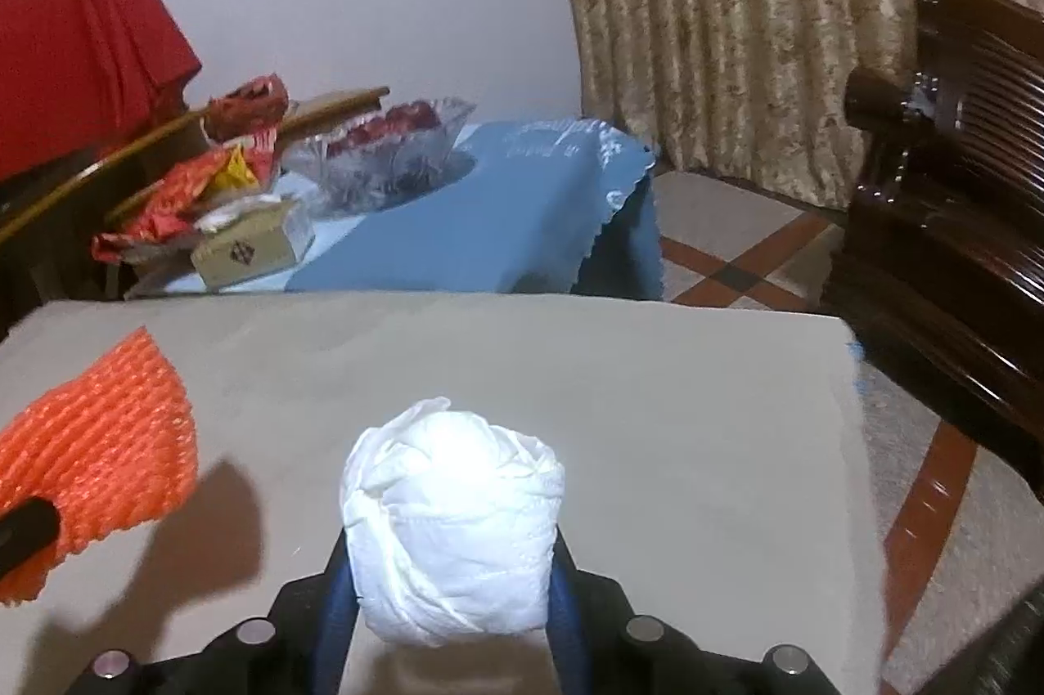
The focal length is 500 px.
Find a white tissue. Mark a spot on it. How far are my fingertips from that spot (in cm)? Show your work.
Where the fingertips would meet: pixel (453, 545), depth ≈ 12.9 cm
White tissue: pixel (450, 500), depth ≈ 10.8 cm
Ahead = object depth - fingertip depth = 10.8 - 12.9 = -2.1 cm
Right of the fingertips ≈ -0.1 cm
Down from the fingertips ≈ -1.6 cm
Distance = √(ahead² + right² + down²) = √((-2.1)² + (-0.1)² + (-1.6)²) = 2.6 cm
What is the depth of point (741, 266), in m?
1.205
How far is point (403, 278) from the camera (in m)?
0.423
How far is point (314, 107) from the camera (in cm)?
121.0
